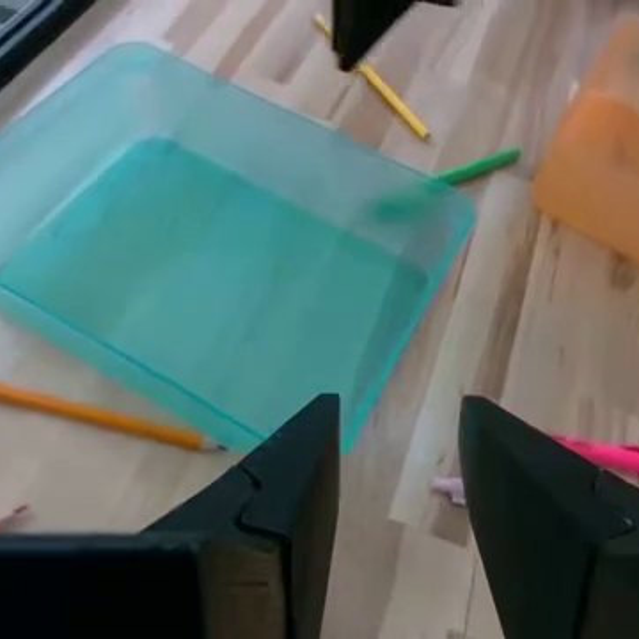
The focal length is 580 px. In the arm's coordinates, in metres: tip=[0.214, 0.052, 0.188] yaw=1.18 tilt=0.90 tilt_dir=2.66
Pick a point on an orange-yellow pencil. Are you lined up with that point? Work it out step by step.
Orange-yellow pencil: pixel (52, 407)
Spot straight below the gripper: (332, 577)
Offset right in the image ≈ -0.153 m
Offset up in the image ≈ 0.081 m
Image right, in the arm's axes = (cos(yaw), sin(yaw)) = (cos(1.18), sin(1.18)) = (0.381, 0.925)
Image up, in the arm's axes = (-sin(yaw), cos(yaw)) = (-0.925, 0.381)
Move = offset right × image right + offset up × image up = -0.153 × (0.381, 0.925) + 0.081 × (-0.925, 0.381) = (-0.133, -0.111) m
Target = tip + move = (0.214, 0.052) + (-0.133, -0.111) = (0.081, -0.059) m
Length of the move = √((-0.133)² + (-0.111)²) = 0.173 m
Lined up (within 0.02 m)? 0.173 ≥ 0.02, so no
